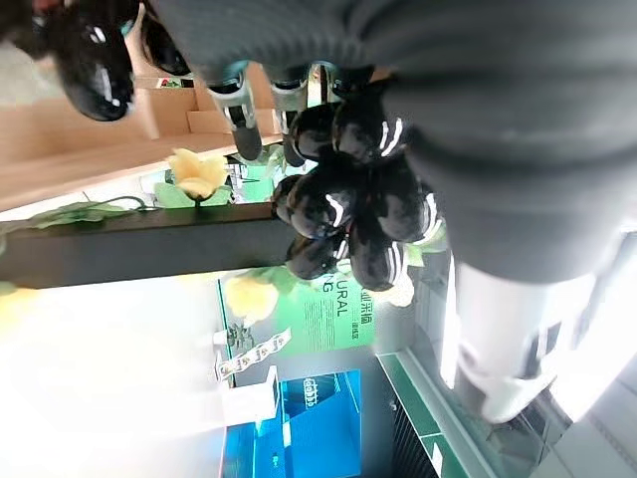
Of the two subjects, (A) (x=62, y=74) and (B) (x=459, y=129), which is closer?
(B) (x=459, y=129)

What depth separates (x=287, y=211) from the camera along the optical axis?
0.335 ft

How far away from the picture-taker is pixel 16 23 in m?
0.103

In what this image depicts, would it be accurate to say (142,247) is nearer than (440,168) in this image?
No

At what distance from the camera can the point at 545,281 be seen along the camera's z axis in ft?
0.204

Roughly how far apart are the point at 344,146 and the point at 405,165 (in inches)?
0.70

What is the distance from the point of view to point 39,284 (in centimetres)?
17.1

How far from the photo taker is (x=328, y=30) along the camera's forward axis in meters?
0.064

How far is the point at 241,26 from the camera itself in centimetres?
6.7

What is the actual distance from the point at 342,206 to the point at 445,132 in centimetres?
4.1

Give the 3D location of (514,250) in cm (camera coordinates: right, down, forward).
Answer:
(3.7, -0.1, 6.1)

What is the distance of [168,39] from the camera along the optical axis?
11.2cm

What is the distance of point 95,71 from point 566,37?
13.6 centimetres

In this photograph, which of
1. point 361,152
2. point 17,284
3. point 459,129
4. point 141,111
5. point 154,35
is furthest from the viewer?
point 141,111

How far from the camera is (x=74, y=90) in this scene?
4.33 inches

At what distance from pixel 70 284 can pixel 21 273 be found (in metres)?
0.024

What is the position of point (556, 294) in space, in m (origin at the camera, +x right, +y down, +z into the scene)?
(0.048, 0.008, 0.064)

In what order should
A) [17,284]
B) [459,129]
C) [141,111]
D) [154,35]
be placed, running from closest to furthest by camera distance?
1. [459,129]
2. [154,35]
3. [17,284]
4. [141,111]

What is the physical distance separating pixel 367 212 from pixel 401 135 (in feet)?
0.078

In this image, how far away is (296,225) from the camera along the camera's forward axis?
97 millimetres

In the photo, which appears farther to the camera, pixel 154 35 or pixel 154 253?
pixel 154 253

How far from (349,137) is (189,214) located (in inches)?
5.29

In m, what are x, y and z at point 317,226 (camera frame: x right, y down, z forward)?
(-0.002, -0.009, 0.094)
